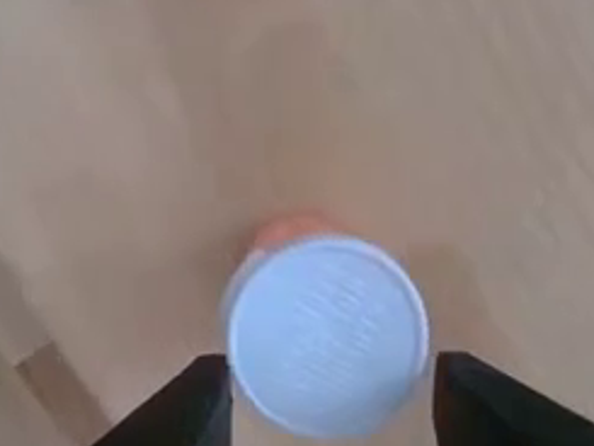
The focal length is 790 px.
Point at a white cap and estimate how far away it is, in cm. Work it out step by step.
Pixel: (321, 306)
Opposite edges: (326, 236), (326, 435)
Span in the image = 435 - 236 = 199 px
Physical span ≈ 2.5 cm
Depth = focal length · physical span / span in the image = 790 · 2.5 / 199 = 9.9 cm
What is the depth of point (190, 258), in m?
0.158
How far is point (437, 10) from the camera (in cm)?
15.1
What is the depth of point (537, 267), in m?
0.159
